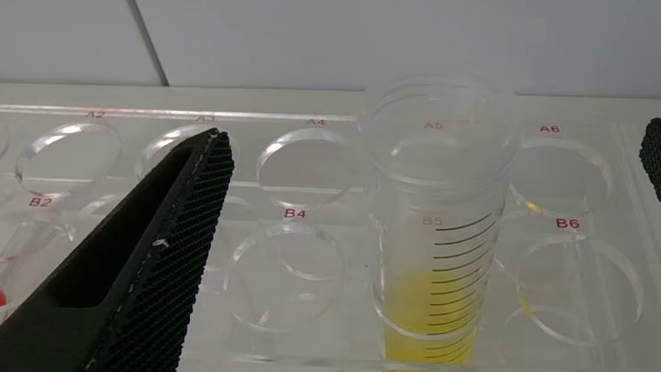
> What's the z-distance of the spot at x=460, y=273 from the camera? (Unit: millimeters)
113 mm
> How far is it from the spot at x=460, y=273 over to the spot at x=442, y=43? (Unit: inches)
7.0 in
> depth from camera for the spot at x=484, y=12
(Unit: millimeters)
249 mm
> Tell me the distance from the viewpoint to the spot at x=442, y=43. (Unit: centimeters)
26.5 cm
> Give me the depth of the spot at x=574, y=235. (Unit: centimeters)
21.7 cm
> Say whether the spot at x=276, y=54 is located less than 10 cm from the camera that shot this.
no
